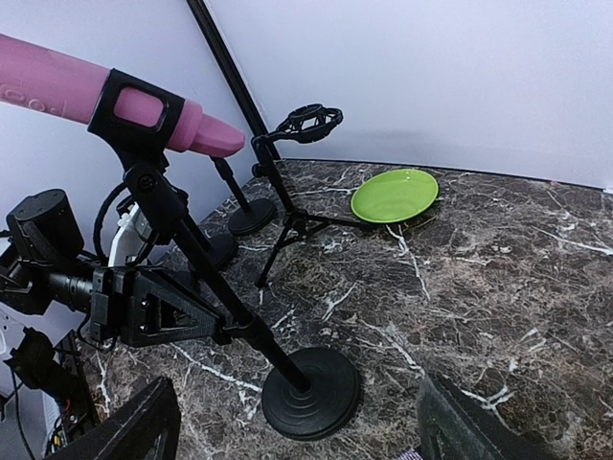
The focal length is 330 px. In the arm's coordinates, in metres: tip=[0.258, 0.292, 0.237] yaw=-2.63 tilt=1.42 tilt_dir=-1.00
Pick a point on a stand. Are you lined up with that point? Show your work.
Stand: at (299, 124)
Going straight down, the gripper lands: below the image
Gap right in the image ≈ -0.012 m
Gap up in the image ≈ 0.410 m
Image right, in the arm's axes = (cos(yaw), sin(yaw)) = (cos(-2.63), sin(-2.63)) = (-0.872, -0.490)
Image up, in the arm's axes = (-sin(yaw), cos(yaw)) = (0.490, -0.872)
Move = gap right × image right + gap up × image up = -0.012 × (-0.872, -0.490) + 0.410 × (0.490, -0.872) = (0.211, -0.352) m
Target = tip + move = (0.258, 0.292) + (0.211, -0.352) = (0.469, -0.060) m
Distance to move = √(0.211² + (-0.352)²) = 0.410 m
Lined up (within 0.02 m)? 0.410 ≥ 0.02, so no
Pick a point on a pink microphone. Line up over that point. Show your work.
Pink microphone: at (45, 80)
Going straight down, the gripper lands: below the image
Gap right in the image ≈ -0.083 m
Gap up in the image ≈ 0.090 m
Image right, in the arm's axes = (cos(yaw), sin(yaw)) = (cos(-2.63), sin(-2.63)) = (-0.872, -0.490)
Image up, in the arm's axes = (-sin(yaw), cos(yaw)) = (0.490, -0.872)
Move = gap right × image right + gap up × image up = -0.083 × (-0.872, -0.490) + 0.090 × (0.490, -0.872) = (0.116, -0.038) m
Target = tip + move = (0.258, 0.292) + (0.116, -0.038) = (0.374, 0.254) m
Distance to move = √(0.116² + (-0.038)²) = 0.122 m
Lined up to begin with (within 0.02 m)? 0.122 ≥ 0.02, so no
